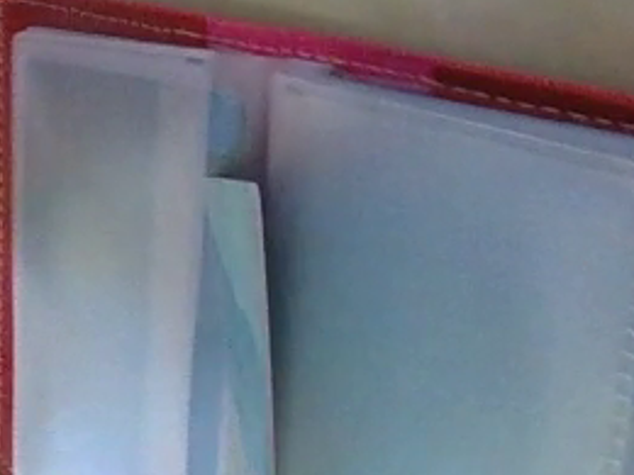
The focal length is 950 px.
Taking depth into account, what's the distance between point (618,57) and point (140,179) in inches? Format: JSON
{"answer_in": 2.9}
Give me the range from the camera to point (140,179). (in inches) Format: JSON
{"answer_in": 5.8}
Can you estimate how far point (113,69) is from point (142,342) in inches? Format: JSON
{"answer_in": 1.7}
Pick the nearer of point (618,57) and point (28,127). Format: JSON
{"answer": "point (618,57)"}
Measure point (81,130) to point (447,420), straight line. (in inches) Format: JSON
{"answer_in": 3.1}
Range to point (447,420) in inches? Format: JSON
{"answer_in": 4.5}
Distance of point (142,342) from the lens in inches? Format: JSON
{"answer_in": 6.0}
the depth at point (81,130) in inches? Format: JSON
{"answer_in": 6.1}
